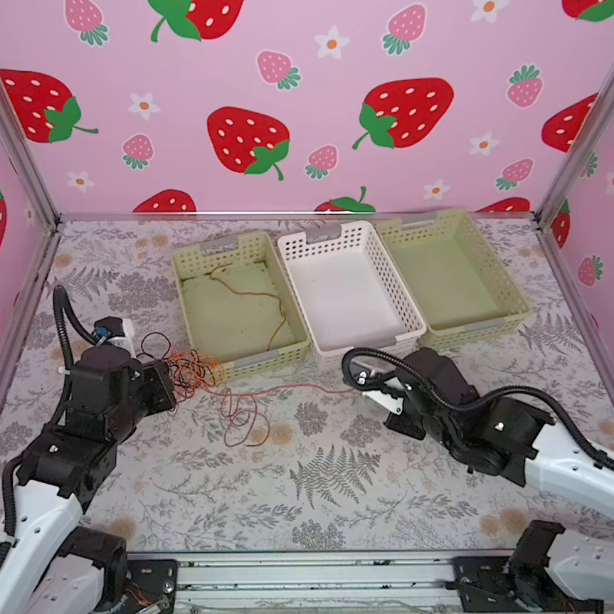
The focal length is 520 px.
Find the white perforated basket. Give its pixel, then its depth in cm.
(348, 297), 108.1 cm
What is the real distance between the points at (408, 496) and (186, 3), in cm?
90.8
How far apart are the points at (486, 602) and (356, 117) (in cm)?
86.2
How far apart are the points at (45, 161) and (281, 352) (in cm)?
67.3
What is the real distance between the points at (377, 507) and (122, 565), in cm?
39.3
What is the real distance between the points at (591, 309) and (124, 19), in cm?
110.8
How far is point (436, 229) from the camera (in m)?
1.16
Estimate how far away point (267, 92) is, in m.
1.03
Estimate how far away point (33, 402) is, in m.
0.94
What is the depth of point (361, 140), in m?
1.12
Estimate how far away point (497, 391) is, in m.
0.61
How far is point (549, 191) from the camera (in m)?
1.22
